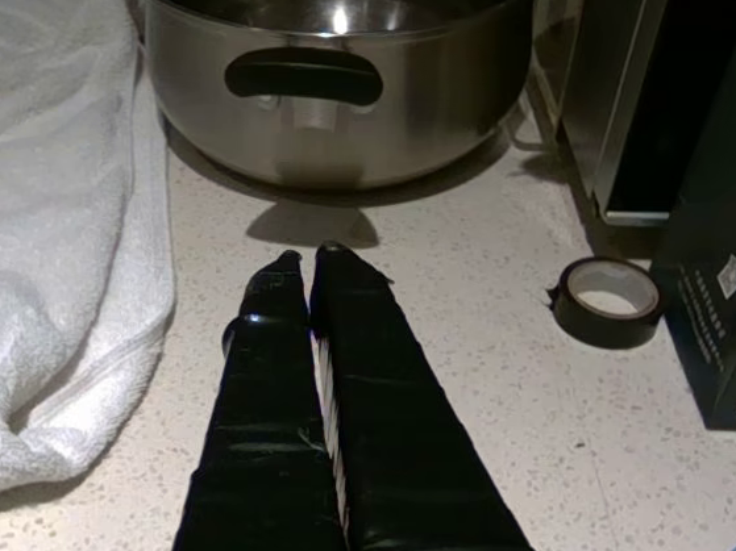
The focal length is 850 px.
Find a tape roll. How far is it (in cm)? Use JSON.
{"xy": [607, 300], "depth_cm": 44.4}
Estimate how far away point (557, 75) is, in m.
0.537
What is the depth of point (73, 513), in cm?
36.9
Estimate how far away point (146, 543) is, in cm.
35.7
